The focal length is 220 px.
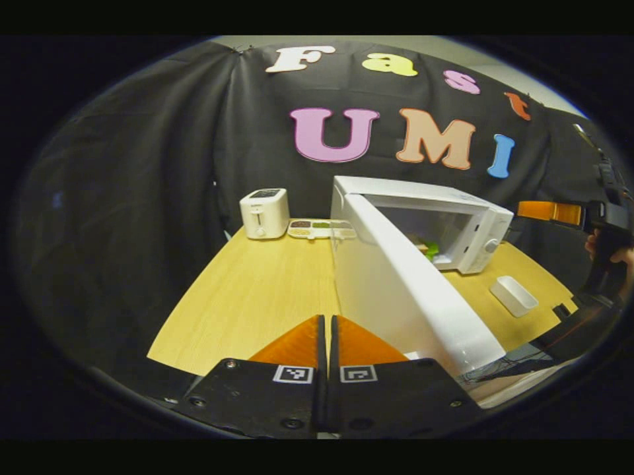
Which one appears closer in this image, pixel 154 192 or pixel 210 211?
pixel 154 192

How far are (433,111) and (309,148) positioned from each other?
546 millimetres

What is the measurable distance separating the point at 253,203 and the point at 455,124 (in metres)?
0.86

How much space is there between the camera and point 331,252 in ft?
1.90

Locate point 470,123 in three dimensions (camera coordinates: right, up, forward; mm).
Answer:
(641, 558, 581)

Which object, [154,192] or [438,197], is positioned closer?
[438,197]

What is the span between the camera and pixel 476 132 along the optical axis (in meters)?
0.60

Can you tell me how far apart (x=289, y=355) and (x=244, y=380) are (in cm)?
3.3

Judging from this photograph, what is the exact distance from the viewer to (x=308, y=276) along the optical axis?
46.7 cm

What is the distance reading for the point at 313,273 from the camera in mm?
479

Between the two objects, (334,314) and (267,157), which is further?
(267,157)

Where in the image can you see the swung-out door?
[400, 290]

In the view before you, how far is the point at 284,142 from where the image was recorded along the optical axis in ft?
2.32

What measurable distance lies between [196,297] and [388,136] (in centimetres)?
81.9

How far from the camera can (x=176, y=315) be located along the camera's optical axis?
306 mm

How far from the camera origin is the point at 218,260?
1.658 ft

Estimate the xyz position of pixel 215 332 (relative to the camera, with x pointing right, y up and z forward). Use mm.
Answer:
(-173, -180, 290)

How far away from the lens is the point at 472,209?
0.35 m
